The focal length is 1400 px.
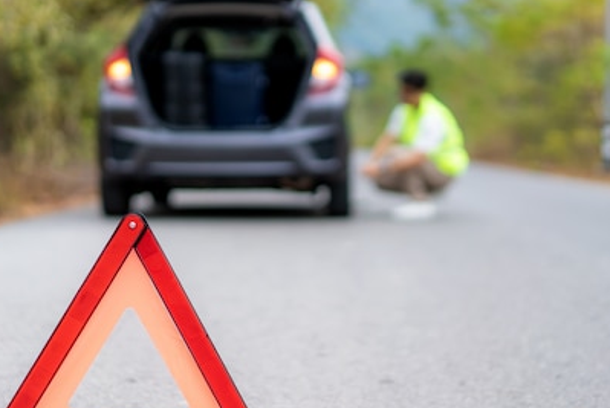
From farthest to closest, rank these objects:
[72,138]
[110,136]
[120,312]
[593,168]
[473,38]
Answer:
[473,38] > [593,168] > [72,138] > [110,136] > [120,312]

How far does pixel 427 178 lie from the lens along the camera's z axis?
14.1m

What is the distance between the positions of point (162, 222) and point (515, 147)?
30.2 metres

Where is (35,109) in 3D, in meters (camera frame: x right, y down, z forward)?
(-3.21, -1.13, 16.78)

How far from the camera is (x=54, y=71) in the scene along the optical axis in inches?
688

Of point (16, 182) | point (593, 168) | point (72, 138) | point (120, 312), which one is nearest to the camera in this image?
point (120, 312)

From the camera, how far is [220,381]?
3747 mm

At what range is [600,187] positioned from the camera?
918 inches

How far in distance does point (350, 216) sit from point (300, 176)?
1434 mm

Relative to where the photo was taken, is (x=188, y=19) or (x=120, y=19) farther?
(x=120, y=19)

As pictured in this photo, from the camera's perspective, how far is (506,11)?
39.5 meters

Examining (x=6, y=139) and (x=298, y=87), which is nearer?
(x=298, y=87)

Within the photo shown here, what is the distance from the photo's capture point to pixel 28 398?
3749 millimetres

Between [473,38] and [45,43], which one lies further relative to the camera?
[473,38]

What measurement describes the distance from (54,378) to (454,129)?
11.0 meters

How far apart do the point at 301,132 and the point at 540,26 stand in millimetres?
25435

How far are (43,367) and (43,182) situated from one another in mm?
12879

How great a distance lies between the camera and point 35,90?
16.4m

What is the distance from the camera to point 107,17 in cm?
1976

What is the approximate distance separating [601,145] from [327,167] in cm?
2064

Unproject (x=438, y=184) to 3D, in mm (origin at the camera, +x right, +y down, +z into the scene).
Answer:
(1342, -201, 14151)

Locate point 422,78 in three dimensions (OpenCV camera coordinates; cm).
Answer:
(116, -123, 1377)

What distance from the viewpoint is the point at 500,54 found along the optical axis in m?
45.7
